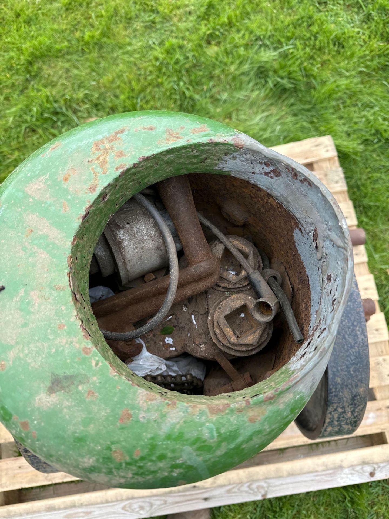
The white plastic bag at [165, 365] and the pallet plank at [308, 149] are 0.624 m apart.
The rusty metal pipe at [187, 276] and the black rubber hose at [171, 277] are 0.053 m apart.
The surface at [88, 132] and the surface at [56, 36] are 0.782 m apart.
The surface at [234, 167] and the surface at [345, 276] are 0.239 m apart.
Between the black rubber hose at [171, 277] and the white plastic bag at [165, 365], the one closer to the camera is the black rubber hose.
Measured from the camera, the rusty metal pipe at [187, 276] is 0.991 m away.
The z-distance from the camera to the pallet plank at [308, 149] is 1.390 m.
The surface at [234, 167] lies at roughly 0.922 m from the camera.
